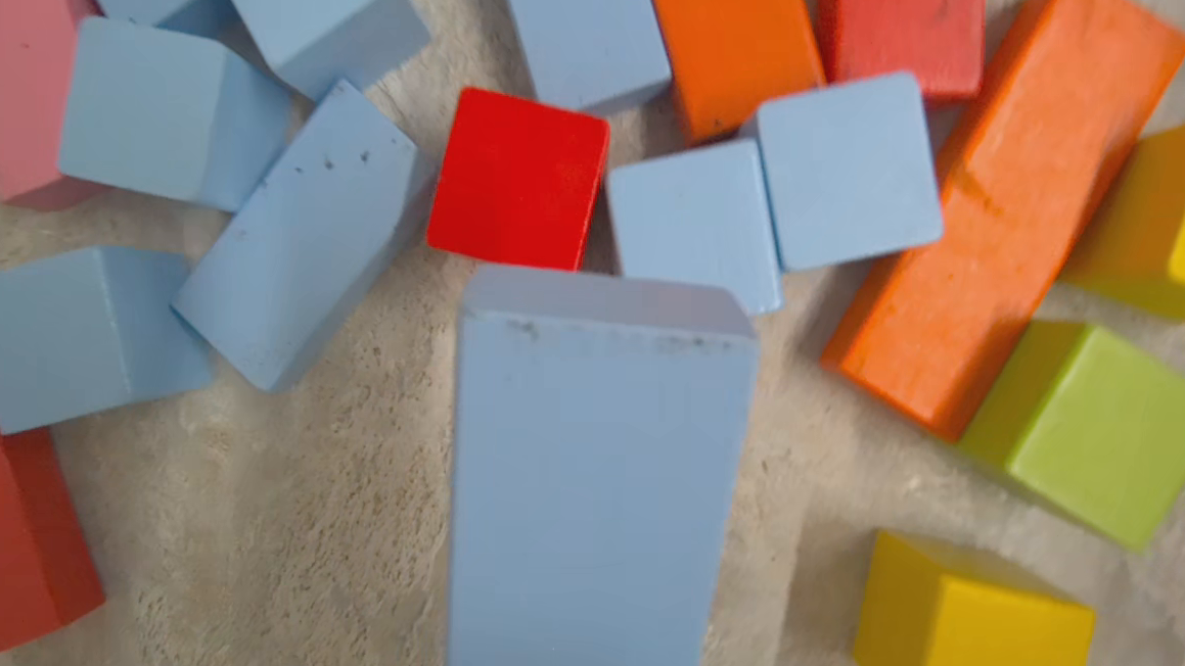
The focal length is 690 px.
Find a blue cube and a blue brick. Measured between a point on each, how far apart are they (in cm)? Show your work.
Blue cube: at (85, 340), depth: about 13.2 cm
Blue brick: at (603, 370), depth: about 6.5 cm
Offset in the image plane: about 9.5 cm
Depth offset = 13.2 - 6.5 = 6.7 cm
Straight-line distance = sqrt(offset in the image plane^2 + depth offset^2) = sqrt(9.5^2 + 6.7^2) = 11.6 cm
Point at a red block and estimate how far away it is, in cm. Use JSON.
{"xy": [3, 566], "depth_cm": 14.9}
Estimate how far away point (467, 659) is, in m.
0.075
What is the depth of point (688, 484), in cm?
6.8
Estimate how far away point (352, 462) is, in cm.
15.8
